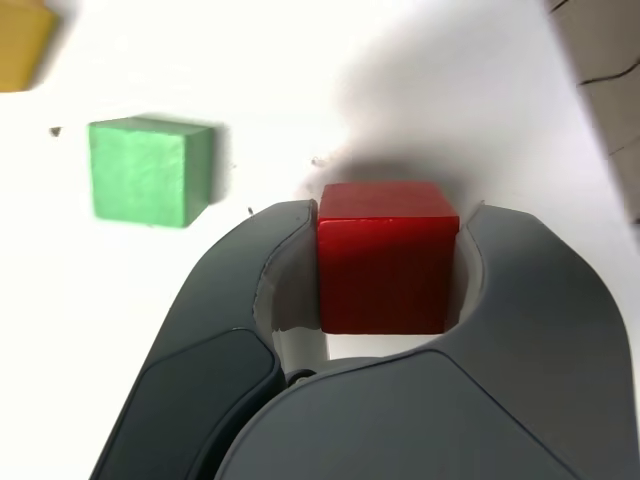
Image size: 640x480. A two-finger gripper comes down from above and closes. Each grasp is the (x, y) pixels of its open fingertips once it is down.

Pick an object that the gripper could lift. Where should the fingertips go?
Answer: [[136, 79], [168, 236]]

